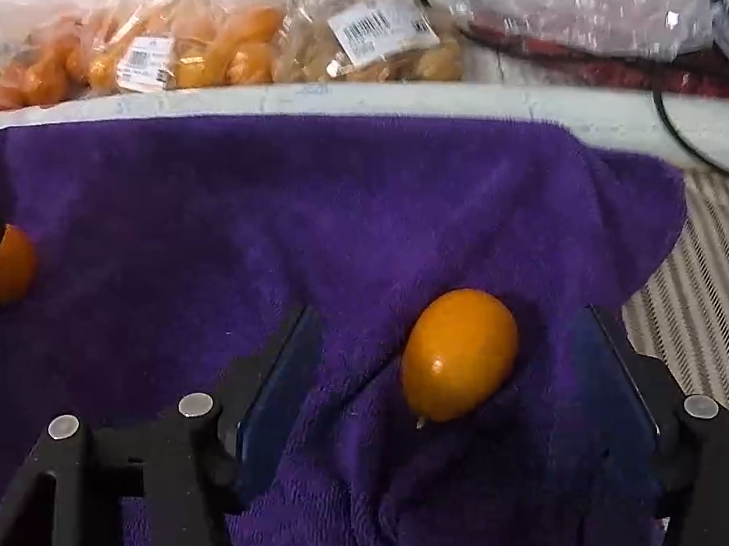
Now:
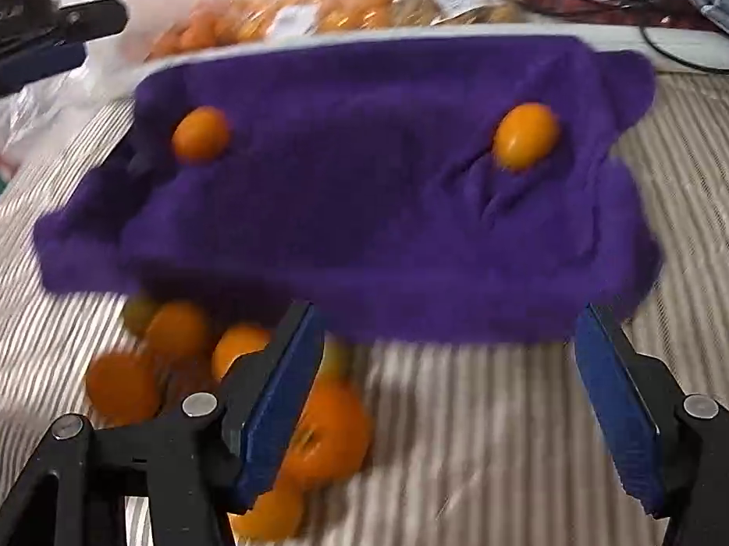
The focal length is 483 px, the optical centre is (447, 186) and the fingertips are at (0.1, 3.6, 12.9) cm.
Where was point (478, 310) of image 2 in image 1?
out of view
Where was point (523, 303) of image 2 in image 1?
out of view
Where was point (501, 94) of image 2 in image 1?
[429, 226]
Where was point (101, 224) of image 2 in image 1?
out of view
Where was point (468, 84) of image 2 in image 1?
[377, 200]
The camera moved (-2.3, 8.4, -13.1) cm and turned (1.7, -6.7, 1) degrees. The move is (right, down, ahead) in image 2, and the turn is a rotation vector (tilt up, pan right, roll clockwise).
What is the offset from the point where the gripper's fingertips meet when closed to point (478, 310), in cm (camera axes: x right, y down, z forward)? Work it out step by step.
Match in image 1: out of view, so can't triangulate
Estimated depth ≈ 18.6 cm
Right of the camera = (x − centre x) × depth / focal length = (478 − 447) × 18.6 / 483 = 1.2 cm
Down from the camera = (y − centre y) × depth / focal length = (310 − 186) × 18.6 / 483 = 4.8 cm
From the fingertips = (right, down, depth) − fingertips = (1.2, 4.8, 18.6) − (0.1, 3.6, 12.9) = (1.1, 1.2, 5.7) cm
Would the fingertips close on that exact spot? no
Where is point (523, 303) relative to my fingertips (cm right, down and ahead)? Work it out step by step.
Match in image 1: out of view, so can't triangulate
Estimated depth ≈ 18.2 cm
Right of the camera ≈ 2.9 cm
Down from the camera ≈ 4.6 cm
From the fingertips = (right, down, depth) − fingertips = (2.9, 4.6, 18.2) − (0.1, 3.6, 12.9) = (2.8, 1.0, 5.3) cm
Would the fingertips close on that exact spot? no
